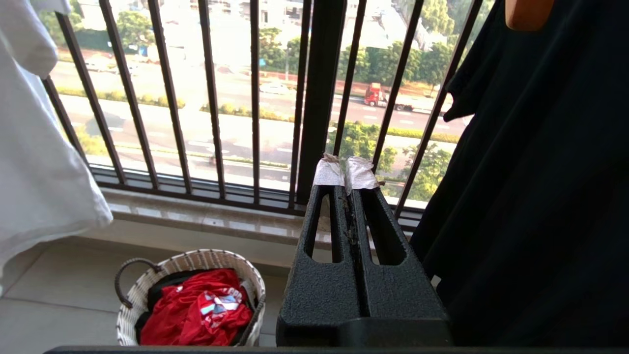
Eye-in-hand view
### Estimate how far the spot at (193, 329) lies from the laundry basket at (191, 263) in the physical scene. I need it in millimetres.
about 267 millimetres

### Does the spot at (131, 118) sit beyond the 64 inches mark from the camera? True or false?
false

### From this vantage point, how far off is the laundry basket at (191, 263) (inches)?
about 38.5 inches

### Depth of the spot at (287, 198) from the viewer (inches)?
about 46.7 inches

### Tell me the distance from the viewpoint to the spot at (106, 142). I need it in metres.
about 1.145 metres

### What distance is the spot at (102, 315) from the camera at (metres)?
about 1.089 metres

